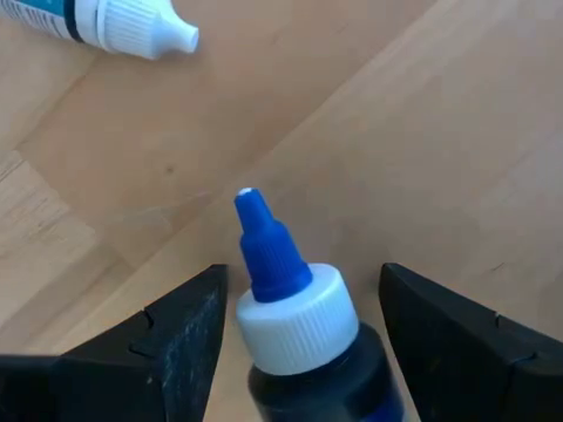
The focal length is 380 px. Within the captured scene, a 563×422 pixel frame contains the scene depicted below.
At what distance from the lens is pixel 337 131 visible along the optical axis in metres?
0.104

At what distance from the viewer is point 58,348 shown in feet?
0.363

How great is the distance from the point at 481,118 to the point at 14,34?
126 mm

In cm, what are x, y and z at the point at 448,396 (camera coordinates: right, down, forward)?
(3.1, 3.5, 7.3)

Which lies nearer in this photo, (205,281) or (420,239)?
(205,281)

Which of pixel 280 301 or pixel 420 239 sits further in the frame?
pixel 420 239

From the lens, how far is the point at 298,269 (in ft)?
0.299

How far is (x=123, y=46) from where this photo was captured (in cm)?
8.6

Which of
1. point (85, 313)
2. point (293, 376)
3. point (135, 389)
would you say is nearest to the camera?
point (135, 389)

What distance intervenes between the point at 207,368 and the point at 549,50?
0.117 meters

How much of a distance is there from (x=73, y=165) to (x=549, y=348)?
113mm

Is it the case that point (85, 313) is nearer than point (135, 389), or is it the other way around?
point (135, 389)

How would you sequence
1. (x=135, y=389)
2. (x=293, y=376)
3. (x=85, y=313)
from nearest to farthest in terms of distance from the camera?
(x=135, y=389), (x=293, y=376), (x=85, y=313)

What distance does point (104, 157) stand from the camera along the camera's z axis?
0.102m

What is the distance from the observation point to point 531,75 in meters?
0.103

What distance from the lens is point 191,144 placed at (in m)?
0.102

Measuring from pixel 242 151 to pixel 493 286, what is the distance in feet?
0.269

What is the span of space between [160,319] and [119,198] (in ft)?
0.158

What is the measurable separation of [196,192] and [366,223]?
0.159ft

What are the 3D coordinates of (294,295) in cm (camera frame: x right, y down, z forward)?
(0.3, 2.0, 8.8)

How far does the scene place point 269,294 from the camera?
0.293ft

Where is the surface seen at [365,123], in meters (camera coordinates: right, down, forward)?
(0.022, -0.023, 0.104)

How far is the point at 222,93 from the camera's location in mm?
100
